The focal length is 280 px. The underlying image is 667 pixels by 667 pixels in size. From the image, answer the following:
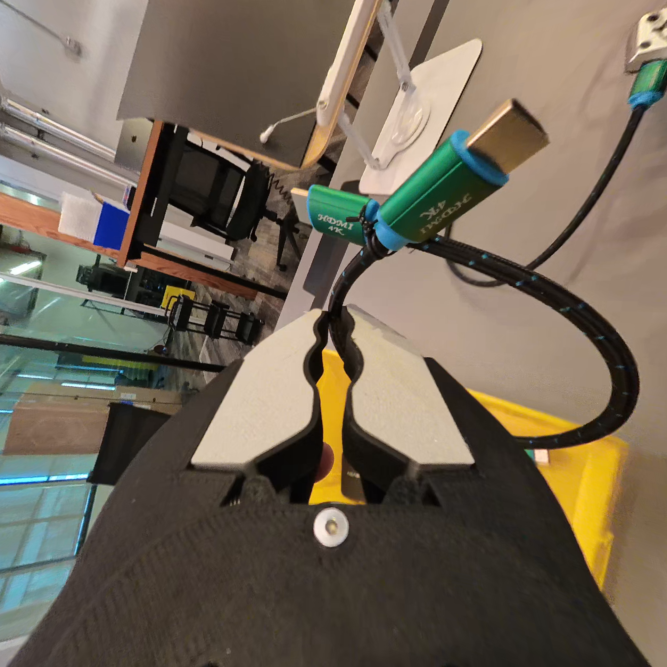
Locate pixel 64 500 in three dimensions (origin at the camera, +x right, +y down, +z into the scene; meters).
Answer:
(-4.144, 2.569, 4.316)

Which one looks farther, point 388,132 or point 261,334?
point 261,334

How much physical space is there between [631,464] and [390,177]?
1.581 feet

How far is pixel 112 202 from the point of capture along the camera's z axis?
3107 mm

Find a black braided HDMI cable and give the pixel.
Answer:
(609, 343)

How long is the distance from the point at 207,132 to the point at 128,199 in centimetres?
128.3

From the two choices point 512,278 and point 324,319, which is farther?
point 324,319

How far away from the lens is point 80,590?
4.5 cm

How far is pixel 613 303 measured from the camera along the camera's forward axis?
232 millimetres

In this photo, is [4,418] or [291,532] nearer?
[291,532]

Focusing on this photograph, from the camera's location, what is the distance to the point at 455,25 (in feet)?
1.483

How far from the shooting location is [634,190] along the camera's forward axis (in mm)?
237

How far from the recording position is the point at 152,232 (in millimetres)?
1435

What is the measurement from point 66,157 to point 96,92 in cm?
82.3

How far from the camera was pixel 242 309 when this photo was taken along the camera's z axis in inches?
124.53

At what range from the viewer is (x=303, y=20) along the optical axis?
361 mm

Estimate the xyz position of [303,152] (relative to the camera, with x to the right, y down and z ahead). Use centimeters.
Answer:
(-4.1, -24.5, 37.9)

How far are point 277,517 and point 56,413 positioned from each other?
12.812ft
